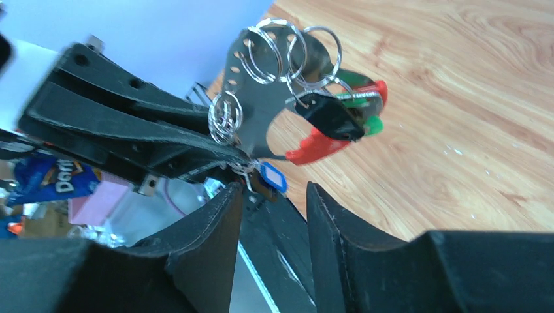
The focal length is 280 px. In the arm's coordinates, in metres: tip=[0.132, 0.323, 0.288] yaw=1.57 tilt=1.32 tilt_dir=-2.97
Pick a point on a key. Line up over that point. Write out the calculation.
Key: at (326, 113)
Going straight down, the gripper lands at: (393, 235)
Error right in the image ~ 0.043 m (measured in the arm's xy plane; from this camera angle, the point appears left of the landing spot)
Error up in the image ~ 0.027 m
Image right, in the arm's axes = (cos(yaw), sin(yaw)) = (cos(1.57), sin(1.57)) = (0.001, 1.000)
Image up, in the arm's axes = (-sin(yaw), cos(yaw)) = (-1.000, 0.001)
Move = error right * image right + error up * image up = 0.043 * (0.001, 1.000) + 0.027 * (-1.000, 0.001) = (-0.027, 0.043) m
New position = tip + move = (0.132, 0.323) + (-0.027, 0.043) = (0.105, 0.366) m
Length of the move = sqrt((-0.027)**2 + 0.043**2) = 0.051 m
Already lined up (within 0.02 m)? 0.051 >= 0.02, so no
